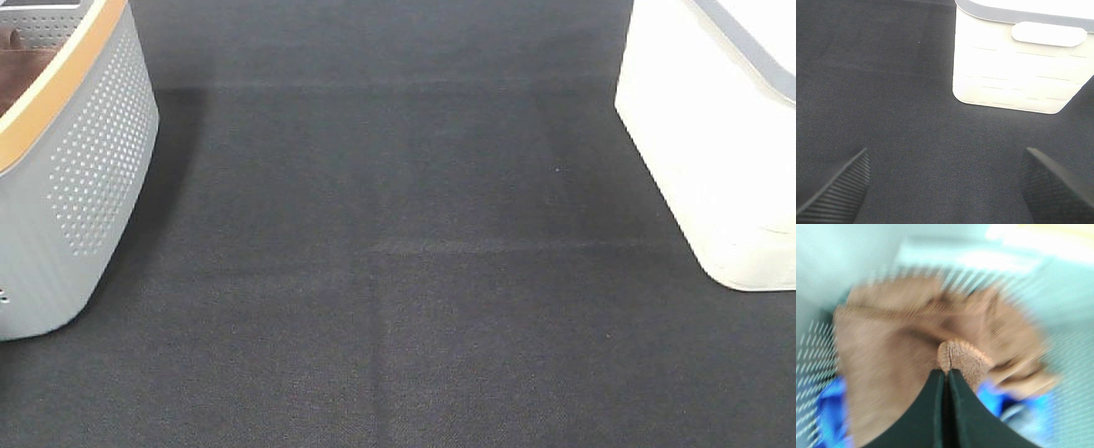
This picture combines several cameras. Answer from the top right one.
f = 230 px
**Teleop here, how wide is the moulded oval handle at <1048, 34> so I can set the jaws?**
about 1.0 in

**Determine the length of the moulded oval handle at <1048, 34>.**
about 3.6 in

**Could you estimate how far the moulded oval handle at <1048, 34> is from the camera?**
about 11.5 in

